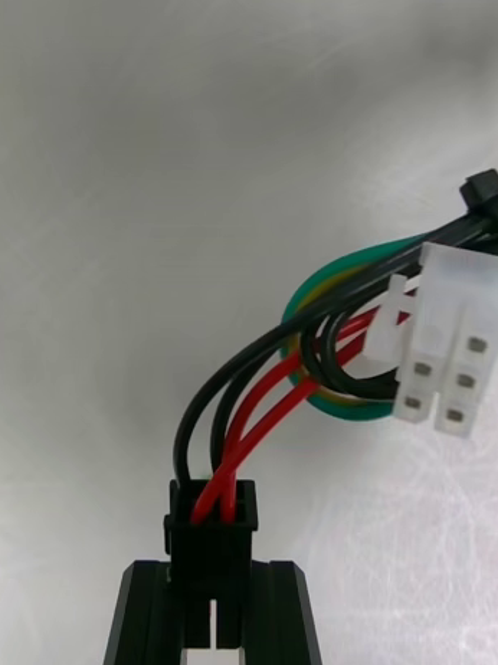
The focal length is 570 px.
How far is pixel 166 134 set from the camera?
120mm

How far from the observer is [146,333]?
128mm

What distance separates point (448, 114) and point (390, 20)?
0.022m

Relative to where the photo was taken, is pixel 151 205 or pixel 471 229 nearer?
pixel 471 229

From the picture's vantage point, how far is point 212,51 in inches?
4.56

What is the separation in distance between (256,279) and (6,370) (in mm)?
63

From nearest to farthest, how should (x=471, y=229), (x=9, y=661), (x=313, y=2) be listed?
(x=471, y=229) → (x=313, y=2) → (x=9, y=661)

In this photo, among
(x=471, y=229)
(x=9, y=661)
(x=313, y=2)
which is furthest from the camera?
(x=9, y=661)

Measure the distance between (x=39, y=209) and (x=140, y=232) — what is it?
0.077ft

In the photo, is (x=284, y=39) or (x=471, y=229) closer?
(x=471, y=229)

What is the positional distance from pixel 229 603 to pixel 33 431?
6.7cm

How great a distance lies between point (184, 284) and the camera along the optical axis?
12.6 cm

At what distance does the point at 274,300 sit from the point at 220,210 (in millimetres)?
23

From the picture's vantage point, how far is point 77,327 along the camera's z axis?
12.9 cm

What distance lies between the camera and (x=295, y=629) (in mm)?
87

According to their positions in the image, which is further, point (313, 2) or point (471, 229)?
point (313, 2)

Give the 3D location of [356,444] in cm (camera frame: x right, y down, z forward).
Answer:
(2.4, 2.5, 13.1)

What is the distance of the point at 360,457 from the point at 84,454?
6.5 cm

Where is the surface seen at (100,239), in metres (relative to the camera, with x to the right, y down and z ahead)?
(-0.033, -0.021, 0.125)

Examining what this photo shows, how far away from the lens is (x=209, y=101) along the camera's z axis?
0.387 ft

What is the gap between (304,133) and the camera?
118 mm

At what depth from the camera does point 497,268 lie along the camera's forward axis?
0.253 feet

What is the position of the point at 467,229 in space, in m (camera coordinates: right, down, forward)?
(0.031, -0.015, 0.081)
